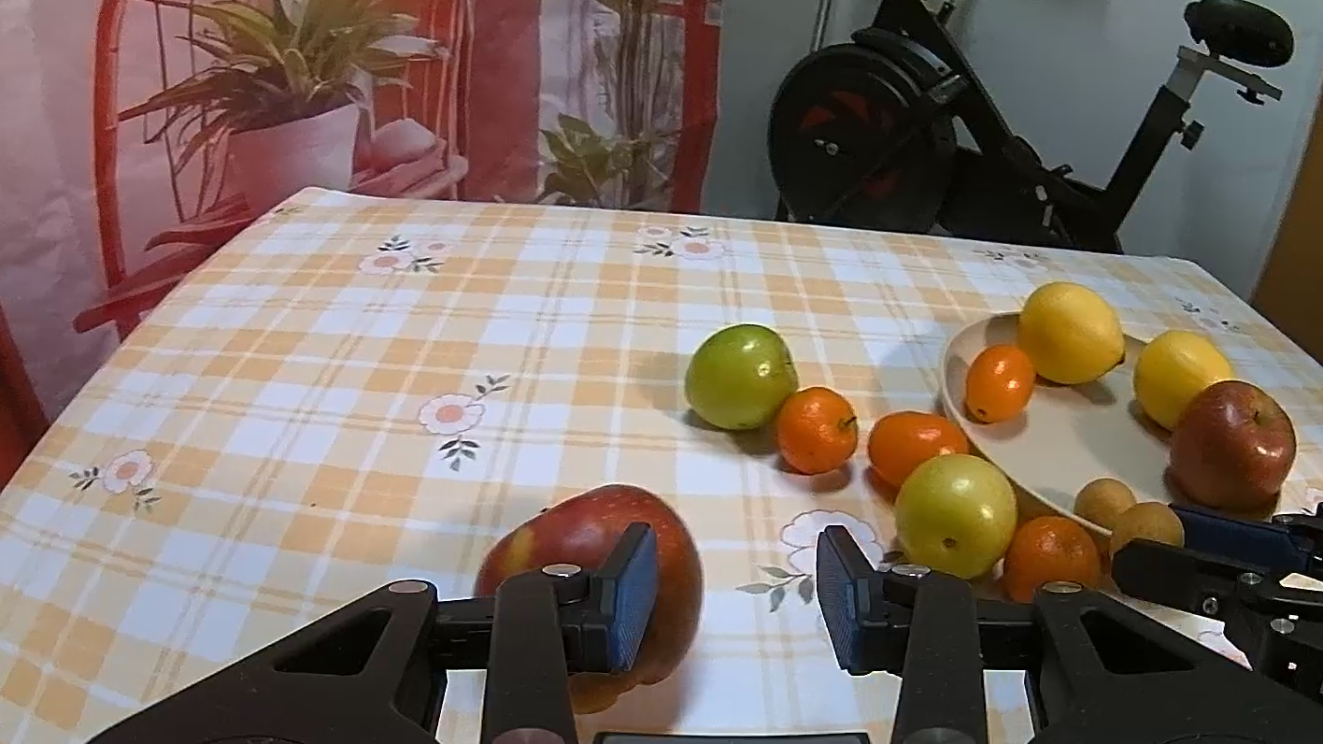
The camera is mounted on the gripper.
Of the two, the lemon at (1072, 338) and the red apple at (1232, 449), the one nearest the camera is the red apple.
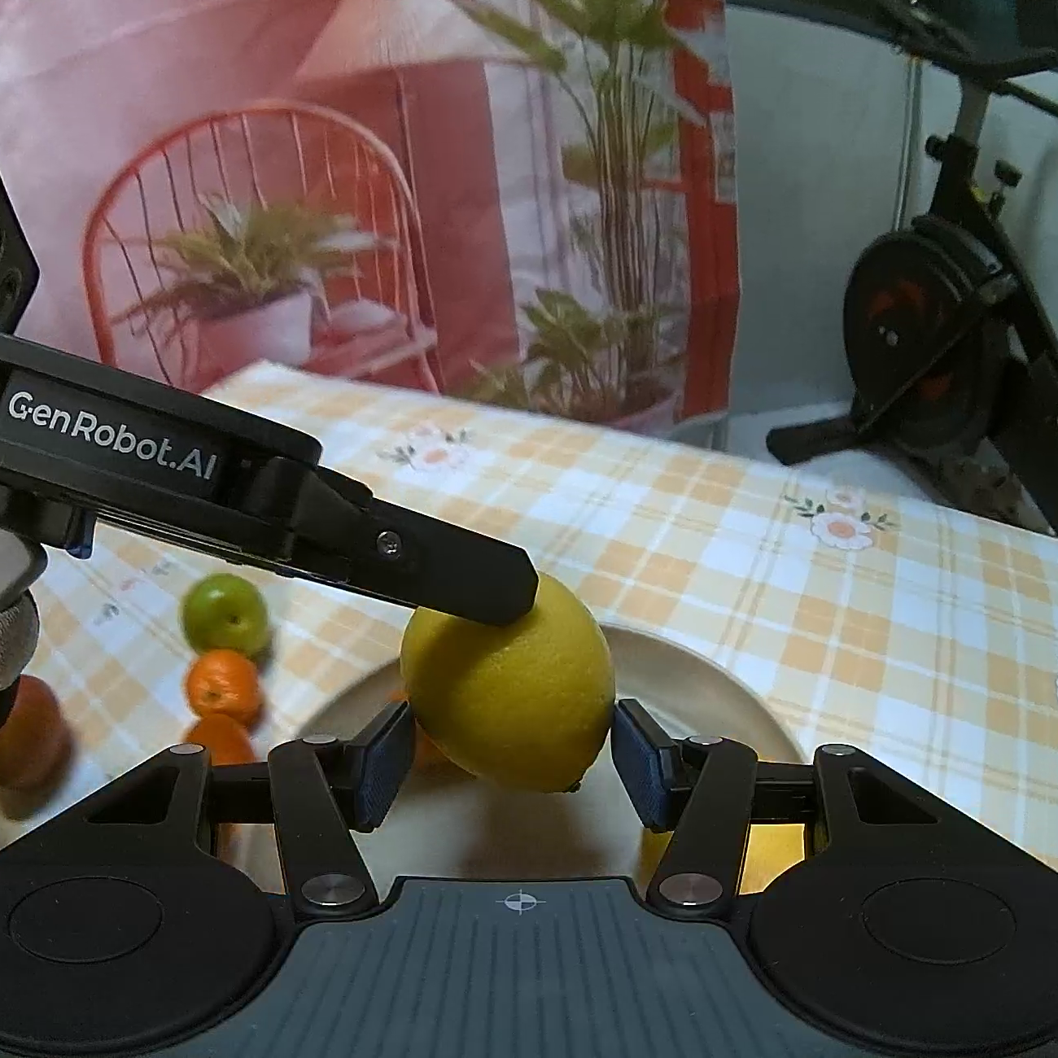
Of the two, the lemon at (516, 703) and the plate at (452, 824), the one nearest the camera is the lemon.
